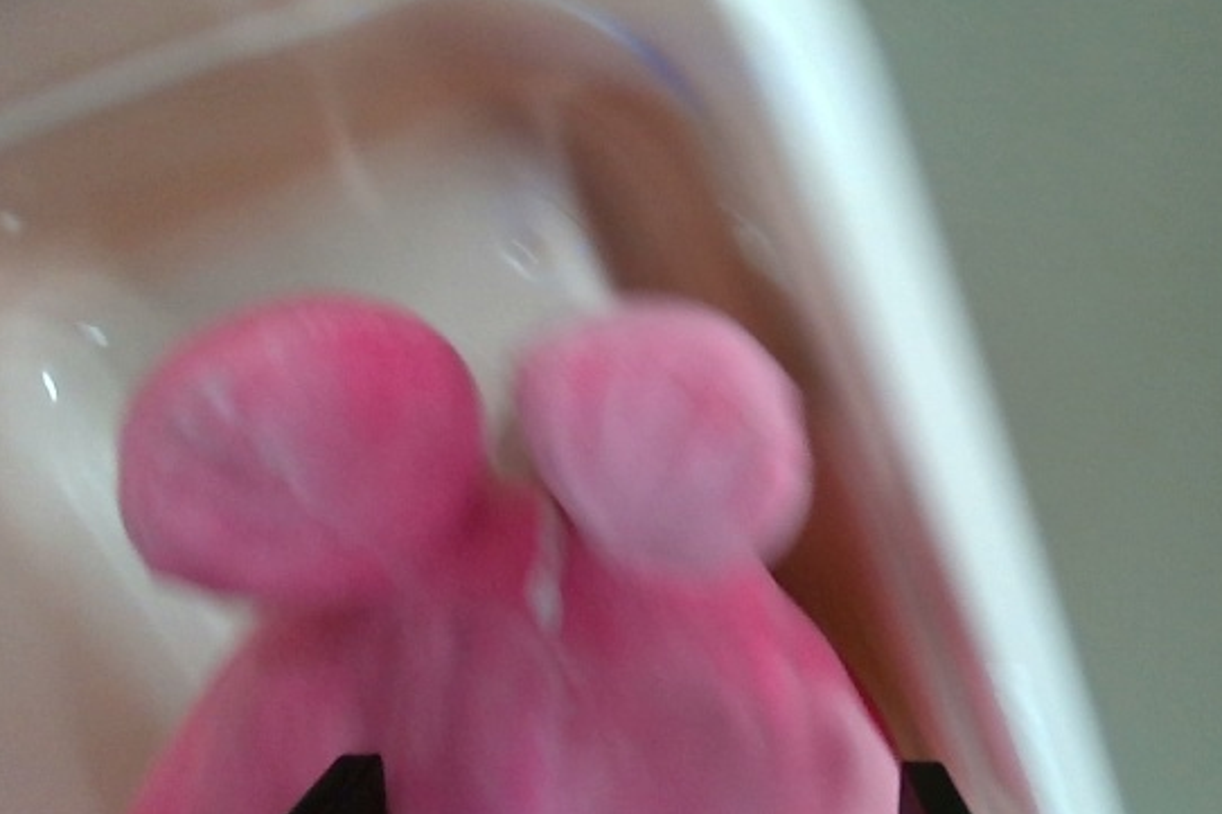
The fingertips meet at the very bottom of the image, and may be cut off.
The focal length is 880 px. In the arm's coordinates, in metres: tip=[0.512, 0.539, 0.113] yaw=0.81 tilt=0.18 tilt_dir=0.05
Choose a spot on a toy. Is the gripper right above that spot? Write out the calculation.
Toy: at (546, 711)
Spot straight below the gripper: (651, 783)
Gap right in the picture ≈ -0.019 m
Gap up in the picture ≈ 0.015 m
Picture right, in the arm's axes = (cos(yaw), sin(yaw)) = (cos(0.81), sin(0.81)) = (0.689, 0.724)
Picture up, in the arm's axes = (-sin(yaw), cos(yaw)) = (-0.724, 0.689)
Move = gap right × picture right + gap up × picture up = -0.019 × (0.689, 0.724) + 0.015 × (-0.724, 0.689) = (-0.024, -0.003) m
Target = tip + move = (0.512, 0.539) + (-0.024, -0.003) = (0.488, 0.536) m
Distance to move = √((-0.024)² + (-0.003)²) = 0.024 m
Lined up (within 0.02 m)? 0.024 ≥ 0.02, so no
